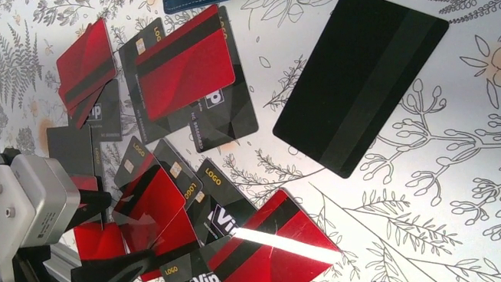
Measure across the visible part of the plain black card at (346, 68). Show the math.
Physical size ≈ 5.3 cm
Endpoints: (314, 48), (398, 102)
Size in the image = √((398 - 314)² + (102 - 48)²) = 100 px
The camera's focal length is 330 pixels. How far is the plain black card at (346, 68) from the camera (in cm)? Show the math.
Distance = focal length · physical size / size in the image = 330 · 5.3 / 100 = 17.5 cm
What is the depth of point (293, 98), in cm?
19.3
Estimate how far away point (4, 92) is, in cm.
41.7
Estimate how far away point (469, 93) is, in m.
0.145
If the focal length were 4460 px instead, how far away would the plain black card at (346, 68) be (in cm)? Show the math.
Distance = focal length · physical size / size in the image = 4460 · 5.3 / 100 = 236.4 cm
